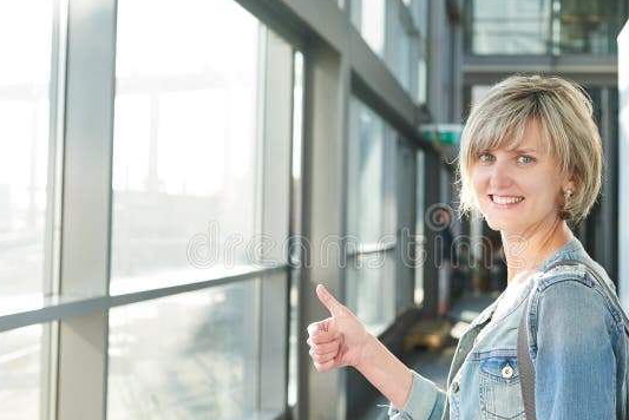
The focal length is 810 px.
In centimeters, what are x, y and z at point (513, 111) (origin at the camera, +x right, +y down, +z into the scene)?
(30, -15, 122)

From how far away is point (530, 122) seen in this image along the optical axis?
123 cm

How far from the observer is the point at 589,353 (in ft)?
3.32

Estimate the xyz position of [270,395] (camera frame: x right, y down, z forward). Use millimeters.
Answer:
(-222, 949, 4152)

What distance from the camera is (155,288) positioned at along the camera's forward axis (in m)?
2.61

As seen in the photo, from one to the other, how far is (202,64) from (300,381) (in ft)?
5.95

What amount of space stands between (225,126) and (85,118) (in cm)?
139

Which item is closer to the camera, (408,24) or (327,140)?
(327,140)

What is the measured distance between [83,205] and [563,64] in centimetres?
1513

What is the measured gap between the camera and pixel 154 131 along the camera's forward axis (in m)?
2.80

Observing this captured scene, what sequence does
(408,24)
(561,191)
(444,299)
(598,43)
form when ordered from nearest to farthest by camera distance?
(561,191) < (408,24) < (444,299) < (598,43)

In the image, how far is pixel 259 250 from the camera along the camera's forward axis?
402cm

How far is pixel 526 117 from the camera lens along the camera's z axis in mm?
1222

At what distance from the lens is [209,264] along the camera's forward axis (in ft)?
11.1

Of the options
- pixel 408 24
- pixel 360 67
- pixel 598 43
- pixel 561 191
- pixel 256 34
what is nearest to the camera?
pixel 561 191

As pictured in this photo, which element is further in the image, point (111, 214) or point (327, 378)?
point (327, 378)

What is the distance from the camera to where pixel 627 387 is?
1.15 metres

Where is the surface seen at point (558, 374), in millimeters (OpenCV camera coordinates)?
(312, 211, 1019)

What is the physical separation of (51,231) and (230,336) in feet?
5.30

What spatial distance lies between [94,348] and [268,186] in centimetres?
200

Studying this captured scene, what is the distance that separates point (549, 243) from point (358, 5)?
542 cm

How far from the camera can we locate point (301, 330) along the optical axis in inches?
166
